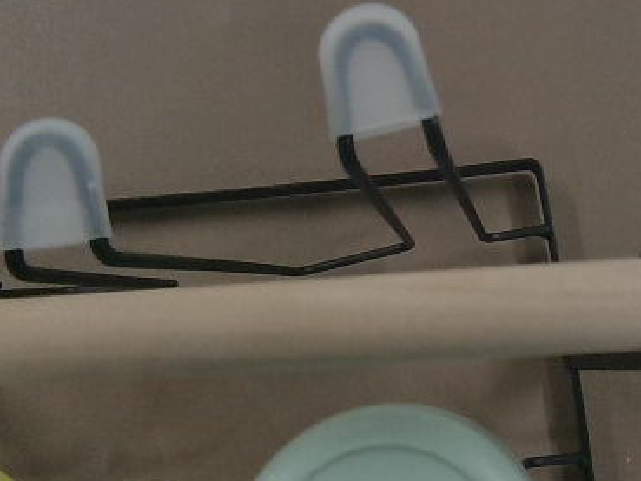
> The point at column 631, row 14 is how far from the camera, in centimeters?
30.2cm
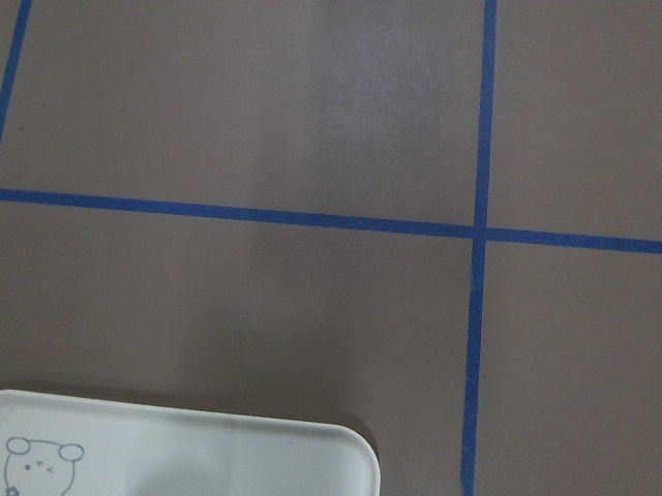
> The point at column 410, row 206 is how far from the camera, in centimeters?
37.7cm
